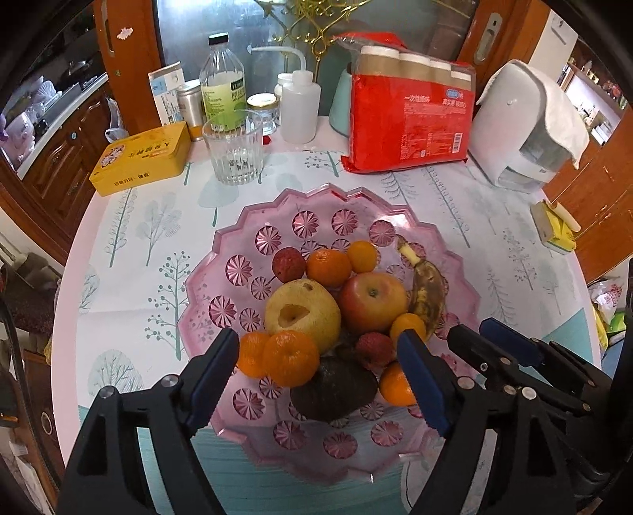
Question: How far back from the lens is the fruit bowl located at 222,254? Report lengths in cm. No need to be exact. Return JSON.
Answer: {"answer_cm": 21}

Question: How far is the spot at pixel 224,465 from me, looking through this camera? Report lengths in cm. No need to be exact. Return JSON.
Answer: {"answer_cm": 17}

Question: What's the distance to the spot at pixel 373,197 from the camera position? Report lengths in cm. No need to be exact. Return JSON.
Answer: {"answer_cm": 25}

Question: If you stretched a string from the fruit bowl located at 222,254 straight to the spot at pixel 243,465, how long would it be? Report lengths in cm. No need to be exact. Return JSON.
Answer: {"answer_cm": 21}

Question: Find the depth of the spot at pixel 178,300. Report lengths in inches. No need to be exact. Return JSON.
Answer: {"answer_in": 10}

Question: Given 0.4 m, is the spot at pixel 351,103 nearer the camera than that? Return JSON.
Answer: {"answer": true}

